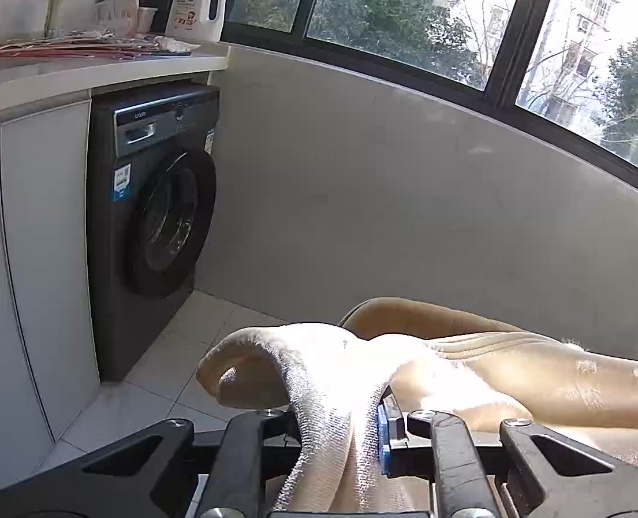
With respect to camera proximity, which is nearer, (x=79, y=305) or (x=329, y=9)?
(x=79, y=305)

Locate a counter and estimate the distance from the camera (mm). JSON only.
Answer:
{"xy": [55, 72], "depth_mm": 648}

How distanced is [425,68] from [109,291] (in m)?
1.270

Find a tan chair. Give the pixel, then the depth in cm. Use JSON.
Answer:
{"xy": [419, 315], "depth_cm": 47.9}

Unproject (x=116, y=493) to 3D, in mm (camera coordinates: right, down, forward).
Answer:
(-36, 40, 61)

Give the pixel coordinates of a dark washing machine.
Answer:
(153, 223)

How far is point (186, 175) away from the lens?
51.88 inches

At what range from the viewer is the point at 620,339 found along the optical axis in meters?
1.535

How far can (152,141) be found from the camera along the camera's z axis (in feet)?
3.452

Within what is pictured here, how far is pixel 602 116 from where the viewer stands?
1.307 meters

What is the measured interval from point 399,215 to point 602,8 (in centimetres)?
115.1

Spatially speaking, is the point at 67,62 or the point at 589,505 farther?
the point at 67,62

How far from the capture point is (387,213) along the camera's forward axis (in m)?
1.545

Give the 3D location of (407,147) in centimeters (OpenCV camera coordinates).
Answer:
(30.1, -38.9, 143.7)

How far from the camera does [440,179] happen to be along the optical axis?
1457 millimetres

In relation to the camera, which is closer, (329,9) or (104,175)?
(104,175)

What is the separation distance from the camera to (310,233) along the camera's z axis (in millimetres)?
1626

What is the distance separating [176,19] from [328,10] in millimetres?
589

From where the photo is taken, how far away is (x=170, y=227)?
138.1 centimetres

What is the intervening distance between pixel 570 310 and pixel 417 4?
1.342m
